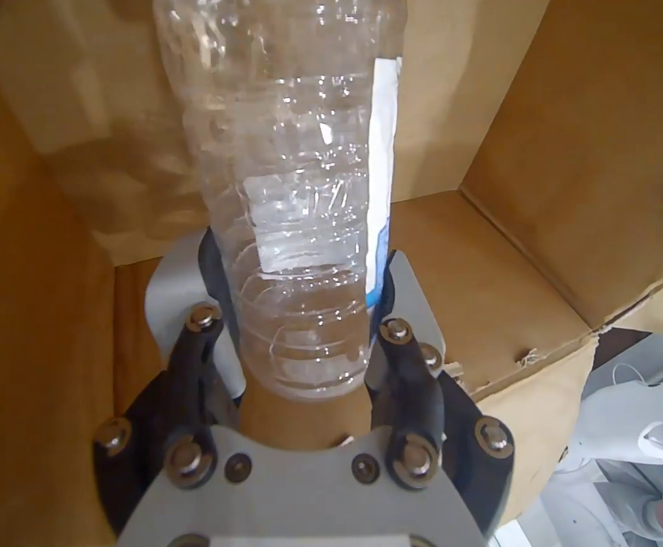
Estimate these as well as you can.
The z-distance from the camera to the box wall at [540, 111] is 7.9 inches.
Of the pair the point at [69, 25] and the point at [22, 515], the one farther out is the point at [69, 25].
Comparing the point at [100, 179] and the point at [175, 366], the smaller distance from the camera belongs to the point at [175, 366].
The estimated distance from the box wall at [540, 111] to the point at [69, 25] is 10.4 inches.
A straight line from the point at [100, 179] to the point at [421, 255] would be 8.3 inches long.
